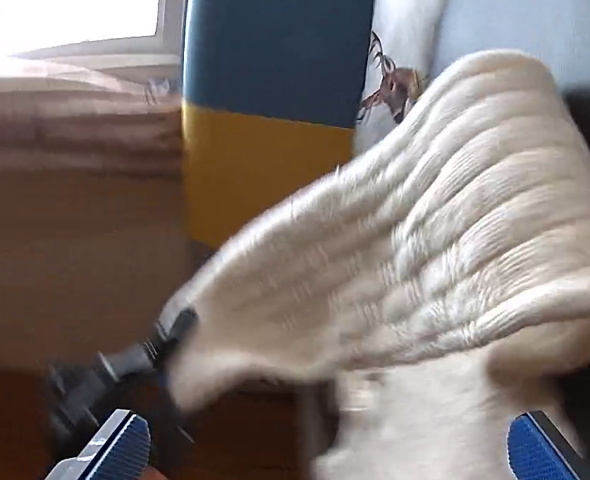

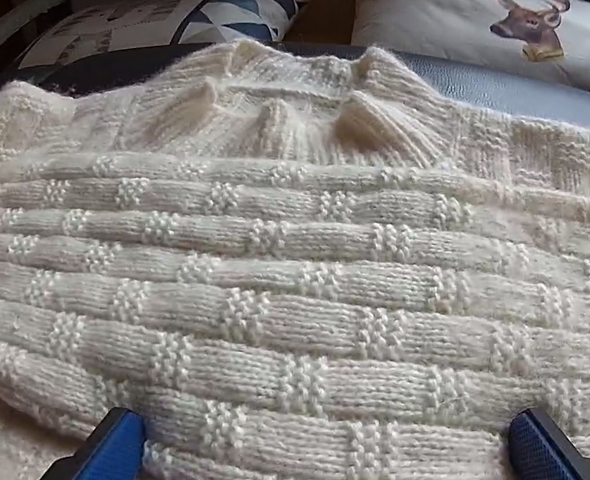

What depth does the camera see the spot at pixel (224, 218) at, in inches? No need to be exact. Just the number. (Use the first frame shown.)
45
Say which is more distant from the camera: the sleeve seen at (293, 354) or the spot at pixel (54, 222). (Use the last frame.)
spot at pixel (54, 222)
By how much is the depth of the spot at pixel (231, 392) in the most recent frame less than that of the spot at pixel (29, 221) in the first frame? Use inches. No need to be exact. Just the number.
49
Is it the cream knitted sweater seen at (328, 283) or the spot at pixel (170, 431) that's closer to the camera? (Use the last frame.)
spot at pixel (170, 431)
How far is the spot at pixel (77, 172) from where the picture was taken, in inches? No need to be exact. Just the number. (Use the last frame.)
7
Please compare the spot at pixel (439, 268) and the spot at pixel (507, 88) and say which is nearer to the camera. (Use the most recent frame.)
spot at pixel (439, 268)
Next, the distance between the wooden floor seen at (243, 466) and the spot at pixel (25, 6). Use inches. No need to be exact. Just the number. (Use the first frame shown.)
73
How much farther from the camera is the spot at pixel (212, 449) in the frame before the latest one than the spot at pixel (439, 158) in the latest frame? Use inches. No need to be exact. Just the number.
56
